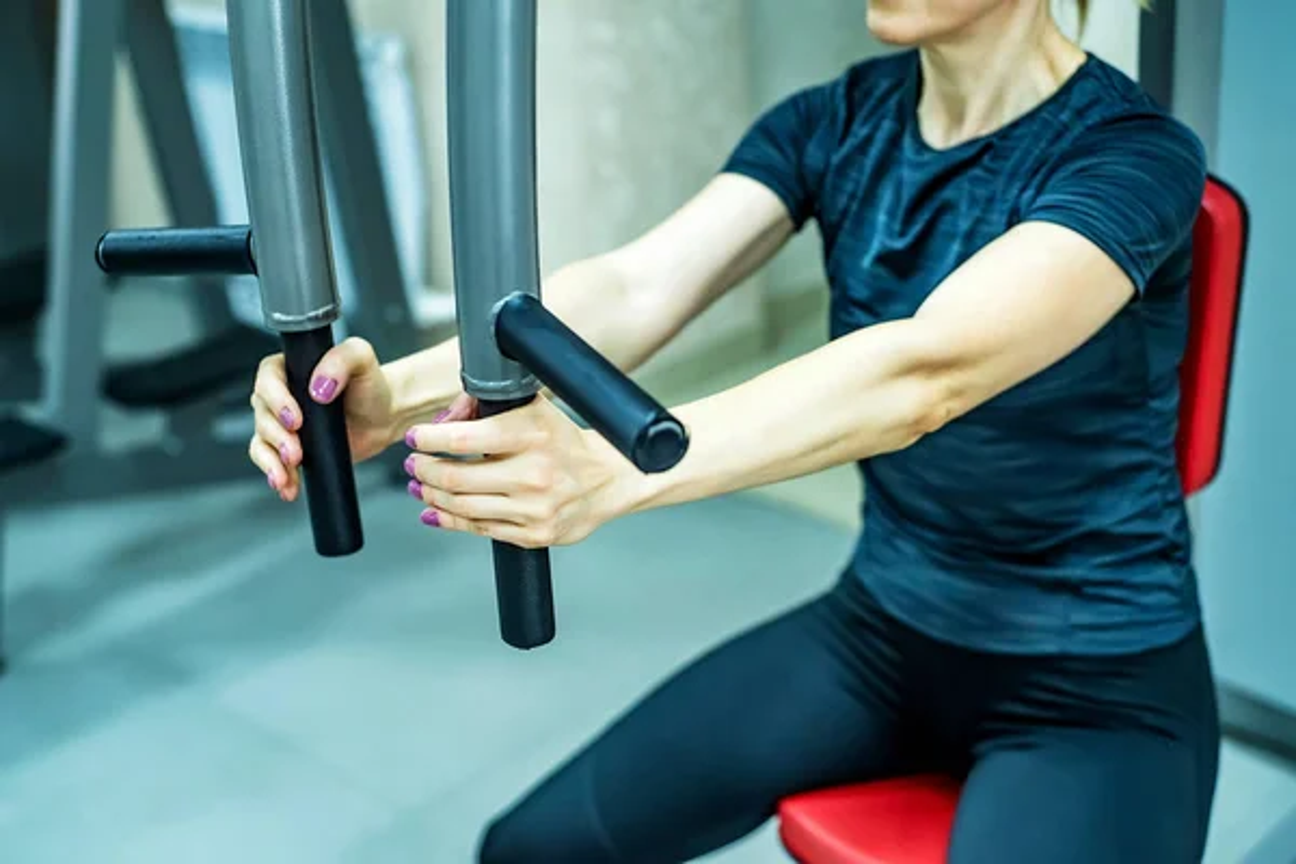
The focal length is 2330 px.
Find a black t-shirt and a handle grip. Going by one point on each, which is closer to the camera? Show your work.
Black t-shirt: pixel (1059, 437), depth ≈ 187.9 cm
Handle grip: pixel (521, 575), depth ≈ 147.1 cm
Depths: 147.1 < 187.9
Answer: handle grip
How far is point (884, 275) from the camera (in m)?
1.909
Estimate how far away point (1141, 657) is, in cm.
190.3
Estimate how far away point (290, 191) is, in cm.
145.6
